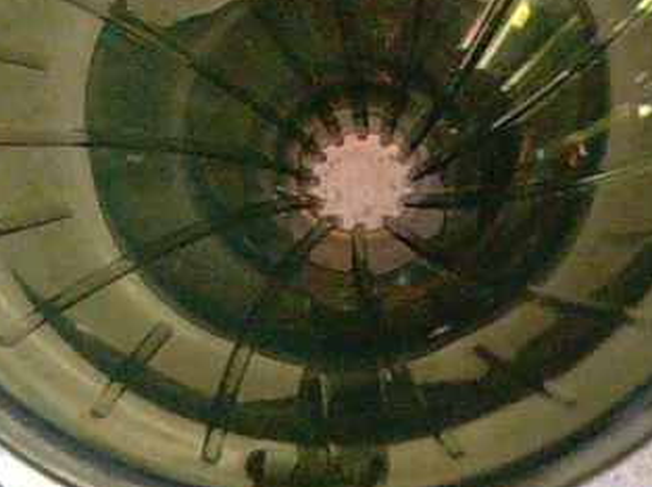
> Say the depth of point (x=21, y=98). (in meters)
It's 0.104 m away.
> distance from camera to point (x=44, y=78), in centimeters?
10.7 cm from the camera.
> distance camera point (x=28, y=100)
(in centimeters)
That's 10.4 cm.
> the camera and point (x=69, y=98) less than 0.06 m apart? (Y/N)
N
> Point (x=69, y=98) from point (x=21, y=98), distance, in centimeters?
Somewhere around 0.9 cm.
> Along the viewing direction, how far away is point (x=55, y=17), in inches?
The depth is 4.2 in.
